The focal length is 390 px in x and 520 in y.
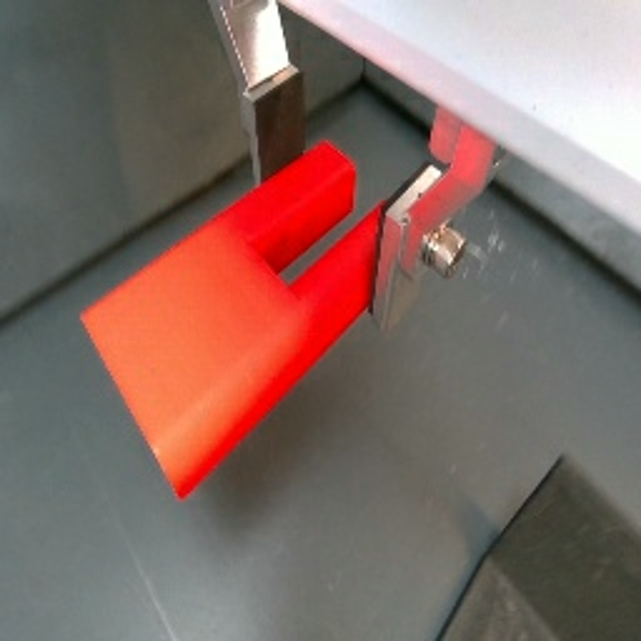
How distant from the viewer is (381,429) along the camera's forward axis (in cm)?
17.9

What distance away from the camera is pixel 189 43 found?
222 mm

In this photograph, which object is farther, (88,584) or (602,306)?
(602,306)

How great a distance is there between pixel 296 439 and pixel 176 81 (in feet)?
0.540

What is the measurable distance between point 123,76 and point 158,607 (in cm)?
19.3

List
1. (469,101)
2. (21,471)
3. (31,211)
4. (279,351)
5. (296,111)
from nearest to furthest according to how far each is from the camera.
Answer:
(469,101)
(279,351)
(296,111)
(21,471)
(31,211)

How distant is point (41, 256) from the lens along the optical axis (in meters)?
0.194

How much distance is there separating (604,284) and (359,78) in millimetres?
192

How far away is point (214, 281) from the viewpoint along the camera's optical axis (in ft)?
0.408

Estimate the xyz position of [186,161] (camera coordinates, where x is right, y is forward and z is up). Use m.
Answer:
(-0.074, 0.227, 0.070)

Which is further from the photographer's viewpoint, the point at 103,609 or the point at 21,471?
the point at 21,471

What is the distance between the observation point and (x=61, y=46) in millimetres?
191

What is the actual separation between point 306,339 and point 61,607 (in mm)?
121

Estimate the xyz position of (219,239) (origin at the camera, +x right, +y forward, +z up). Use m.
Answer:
(-0.032, 0.134, 0.021)

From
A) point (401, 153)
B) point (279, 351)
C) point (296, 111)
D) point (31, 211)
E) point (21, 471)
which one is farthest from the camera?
point (401, 153)

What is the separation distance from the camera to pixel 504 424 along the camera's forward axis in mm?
183

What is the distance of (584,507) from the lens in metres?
0.133

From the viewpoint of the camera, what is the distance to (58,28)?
19.0 centimetres

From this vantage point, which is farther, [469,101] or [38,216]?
[38,216]

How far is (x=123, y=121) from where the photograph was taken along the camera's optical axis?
0.208 meters

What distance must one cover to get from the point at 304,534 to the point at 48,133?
0.188 m

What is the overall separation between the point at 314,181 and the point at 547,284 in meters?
0.154

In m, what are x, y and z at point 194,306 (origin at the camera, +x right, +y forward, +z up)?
(-0.036, 0.119, 0.003)
